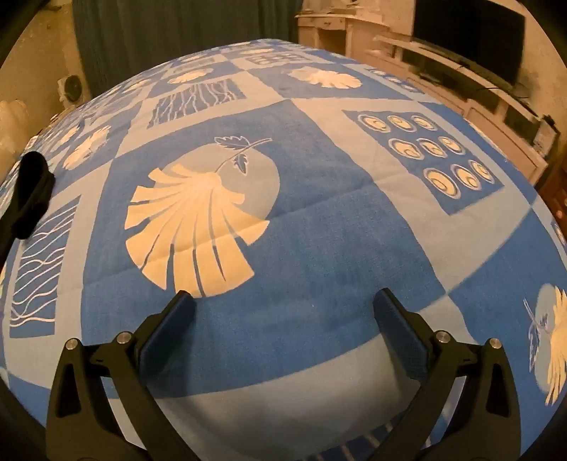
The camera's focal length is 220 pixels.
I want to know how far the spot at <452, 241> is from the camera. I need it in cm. 12.1 centimetres
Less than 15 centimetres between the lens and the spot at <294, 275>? yep
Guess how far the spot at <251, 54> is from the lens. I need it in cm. 43.3 centimetres
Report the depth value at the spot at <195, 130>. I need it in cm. 18.6 centimetres
